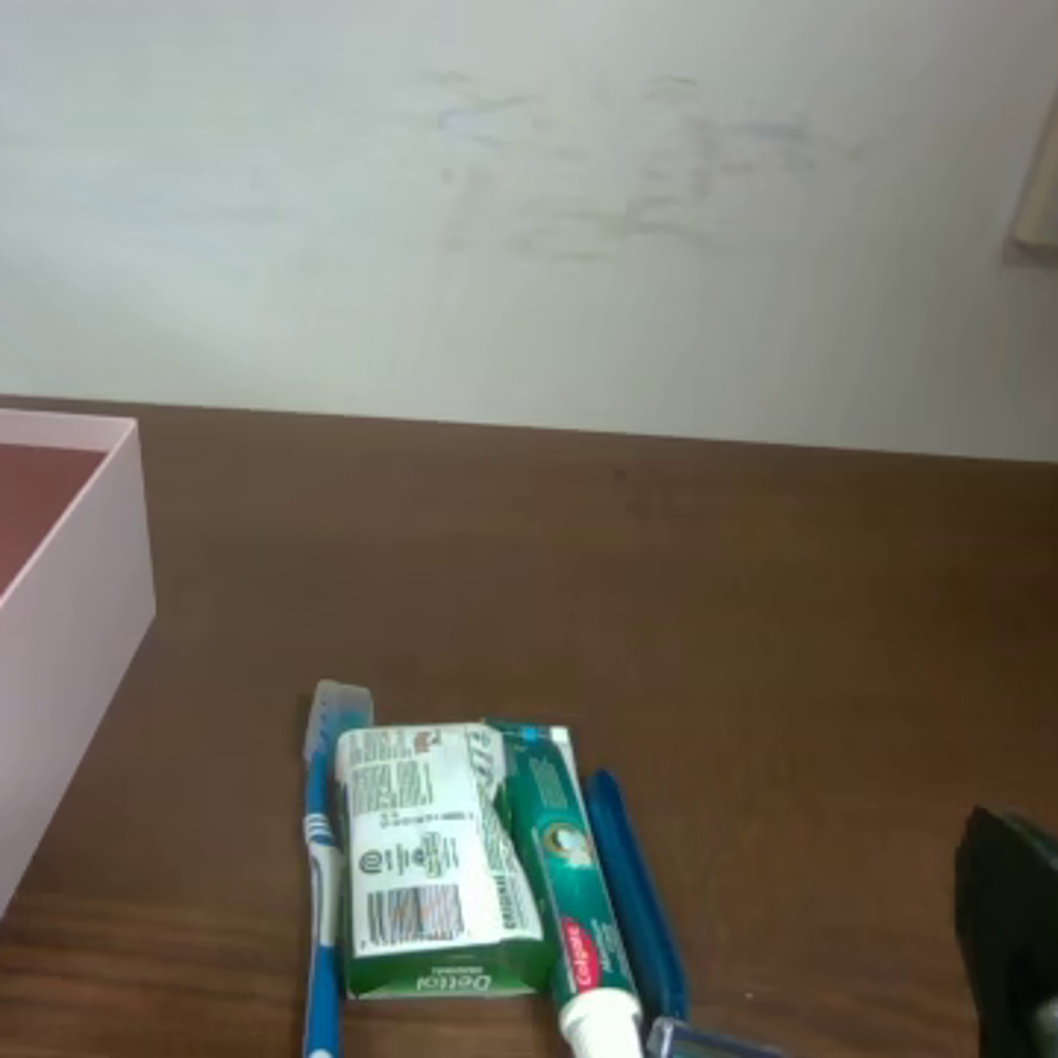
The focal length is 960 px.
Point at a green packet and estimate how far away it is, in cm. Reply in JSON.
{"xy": [442, 930], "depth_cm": 25.3}
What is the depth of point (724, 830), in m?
0.329
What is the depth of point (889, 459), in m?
0.623
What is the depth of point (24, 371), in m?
0.616
